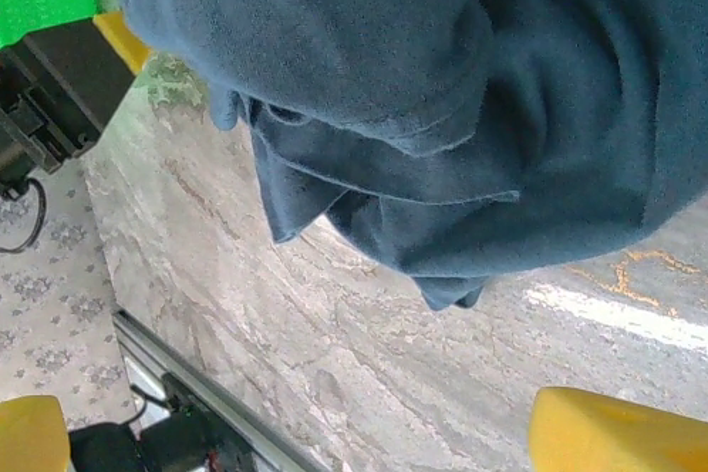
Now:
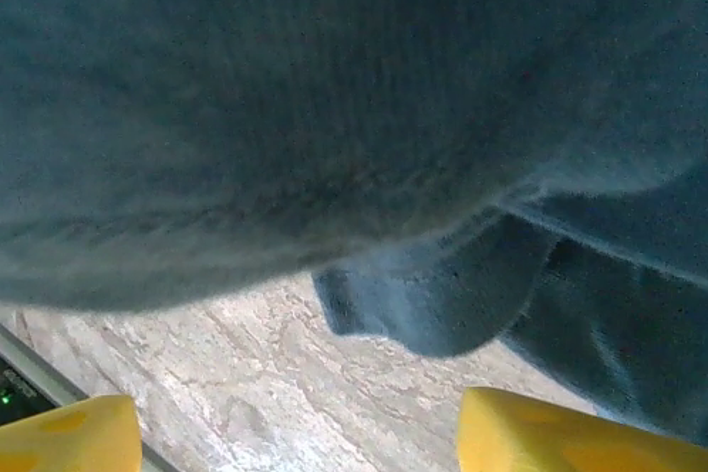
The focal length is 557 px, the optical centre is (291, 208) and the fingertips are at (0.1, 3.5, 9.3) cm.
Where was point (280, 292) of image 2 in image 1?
[330, 283]
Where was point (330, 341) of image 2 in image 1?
[359, 310]
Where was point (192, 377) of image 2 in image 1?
[296, 362]
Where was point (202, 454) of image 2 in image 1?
[309, 425]
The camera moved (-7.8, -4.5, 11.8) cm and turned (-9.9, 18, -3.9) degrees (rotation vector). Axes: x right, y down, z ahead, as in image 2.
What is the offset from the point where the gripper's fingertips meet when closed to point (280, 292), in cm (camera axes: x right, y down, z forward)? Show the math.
In image 1: (330, 283)
Lens distortion: small
With the camera's turn undone = (330, 283) rotated by (9.9, -18, 3.9) degrees = (150, 183)
Shift in x = 150 - 280 = -130 px
Pixels from centre = 150 - 291 = -141 px
Depth = (focal length × move right - pixels from centre × move ahead) / shift = (557 × (-7.8) - (-141) × 11.8) / (-130) = (-4344.6 - (-1663.8)) / (-130) = -2680.8 / (-130) = 20.6 cm
Right of the camera = (x - centre x) × depth / focal length = (280 - 291) × 20.6 / 557 = -0.4 cm
Down from the camera = (y - centre y) × depth / focal length = (292 - 208) × 20.6 / 557 = 3.1 cm
Offset = (right, down, depth) - fingertips = (-0.4, 3.1, 20.6) - (0.1, 3.5, 9.3) = (-0.5, -0.4, 11.3) cm
Is that point where the fingertips would close? no
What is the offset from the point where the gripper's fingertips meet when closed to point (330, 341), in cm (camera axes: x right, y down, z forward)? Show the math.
In image 1: (359, 310)
Lens distortion: small
With the camera's turn undone = (359, 310) rotated by (9.9, -18, 3.9) degrees = (179, 211)
Shift in x = 179 - 330 = -151 px
Pixels from centre = 179 - 291 = -112 px
Depth = (focal length × move right - pixels from centre × move ahead) / shift = (557 × (-7.8) - (-112) × 11.8) / (-151) = (-4344.6 - (-1321.6)) / (-151) = -3023 / (-151) = 20.0 cm
Right of the camera = (x - centre x) × depth / focal length = (330 - 291) × 20.0 / 557 = 1.4 cm
Down from the camera = (y - centre y) × depth / focal length = (341 - 208) × 20.0 / 557 = 4.8 cm
Offset = (right, down, depth) - fingertips = (1.4, 4.8, 20.0) - (0.1, 3.5, 9.3) = (1.3, 1.3, 10.7) cm
Is that point where the fingertips would close? no
